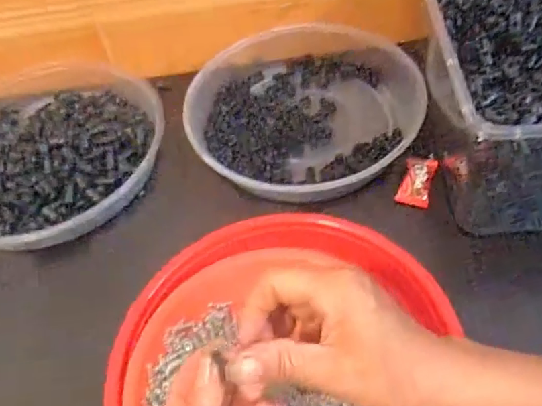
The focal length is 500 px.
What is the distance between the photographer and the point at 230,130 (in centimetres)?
50.3

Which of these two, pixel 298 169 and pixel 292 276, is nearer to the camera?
pixel 292 276

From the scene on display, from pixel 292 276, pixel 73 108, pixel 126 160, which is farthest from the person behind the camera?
pixel 73 108

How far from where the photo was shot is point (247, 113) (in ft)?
1.713

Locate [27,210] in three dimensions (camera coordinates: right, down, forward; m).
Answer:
(-0.220, 0.006, 0.464)

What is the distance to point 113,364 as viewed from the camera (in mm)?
358

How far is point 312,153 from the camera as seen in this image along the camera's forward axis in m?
0.488

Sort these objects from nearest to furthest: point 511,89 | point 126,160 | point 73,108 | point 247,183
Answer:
point 511,89
point 247,183
point 126,160
point 73,108

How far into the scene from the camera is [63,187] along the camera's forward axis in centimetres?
46.4

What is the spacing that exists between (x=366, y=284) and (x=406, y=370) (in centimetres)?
4.7

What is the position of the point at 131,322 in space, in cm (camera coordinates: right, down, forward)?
(-10.4, 8.9, 37.7)

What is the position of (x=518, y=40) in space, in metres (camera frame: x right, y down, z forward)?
(0.219, -0.144, 0.438)

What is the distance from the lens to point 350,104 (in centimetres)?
52.5

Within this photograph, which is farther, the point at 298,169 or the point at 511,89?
the point at 298,169

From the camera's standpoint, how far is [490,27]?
17.36 inches

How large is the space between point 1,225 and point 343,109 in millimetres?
346

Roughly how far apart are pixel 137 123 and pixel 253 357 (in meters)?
0.352

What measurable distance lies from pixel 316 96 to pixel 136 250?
0.243 meters

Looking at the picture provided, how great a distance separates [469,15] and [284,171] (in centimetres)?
21.7

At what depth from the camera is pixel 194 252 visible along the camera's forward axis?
1.361 feet

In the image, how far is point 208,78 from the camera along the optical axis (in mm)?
527

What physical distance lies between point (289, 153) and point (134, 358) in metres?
0.235

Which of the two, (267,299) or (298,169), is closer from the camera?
(267,299)
